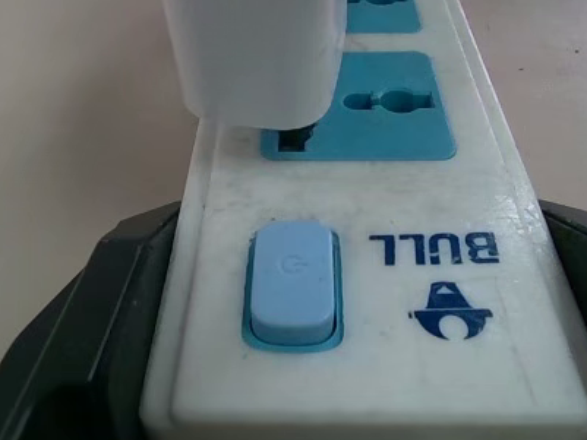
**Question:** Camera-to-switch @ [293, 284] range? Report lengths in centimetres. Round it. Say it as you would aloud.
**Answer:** eight centimetres

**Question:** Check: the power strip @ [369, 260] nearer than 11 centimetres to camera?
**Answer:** yes

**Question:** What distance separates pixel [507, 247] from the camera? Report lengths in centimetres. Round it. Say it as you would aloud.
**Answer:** eight centimetres

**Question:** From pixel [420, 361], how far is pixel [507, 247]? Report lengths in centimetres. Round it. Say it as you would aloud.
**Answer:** two centimetres

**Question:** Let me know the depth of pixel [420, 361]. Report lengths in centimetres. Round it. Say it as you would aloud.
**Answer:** seven centimetres

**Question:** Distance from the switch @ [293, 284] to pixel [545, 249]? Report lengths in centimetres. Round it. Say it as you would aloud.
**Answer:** four centimetres

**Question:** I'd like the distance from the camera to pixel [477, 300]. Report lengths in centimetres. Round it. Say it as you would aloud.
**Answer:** eight centimetres

